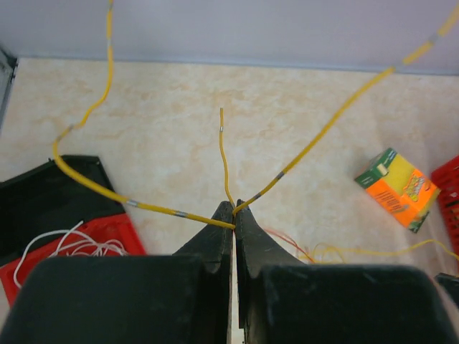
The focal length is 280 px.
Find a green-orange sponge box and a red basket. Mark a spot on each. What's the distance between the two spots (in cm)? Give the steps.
Green-orange sponge box: pixel (399, 186), depth ≈ 51.9 cm
Red basket: pixel (117, 227), depth ≈ 45.6 cm
Gap in the image plane ≈ 50.3 cm
Depth gap = 51.9 - 45.6 = 6.3 cm
Distance = √(gap in the image plane² + depth gap²) = √(50.3² + 6.3²) = 50.7 cm
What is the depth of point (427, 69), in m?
0.717
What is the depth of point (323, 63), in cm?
68.0
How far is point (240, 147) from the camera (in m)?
0.580
